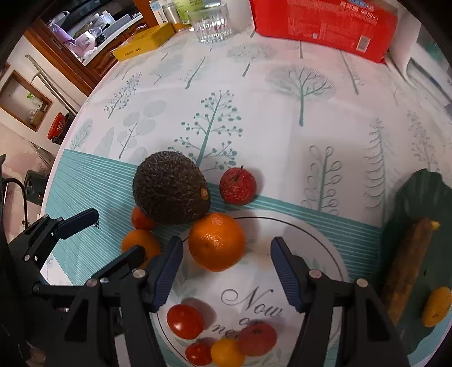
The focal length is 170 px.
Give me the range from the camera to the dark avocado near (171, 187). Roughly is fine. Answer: Approximately 12 cm.
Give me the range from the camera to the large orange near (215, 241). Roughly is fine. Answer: Approximately 12 cm.
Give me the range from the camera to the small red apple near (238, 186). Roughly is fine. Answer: Approximately 14 cm.
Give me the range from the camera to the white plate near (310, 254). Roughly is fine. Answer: Approximately 13 cm.
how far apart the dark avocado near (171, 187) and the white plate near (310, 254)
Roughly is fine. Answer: Approximately 13 cm.
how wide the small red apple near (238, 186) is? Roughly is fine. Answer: 3 cm, roughly.
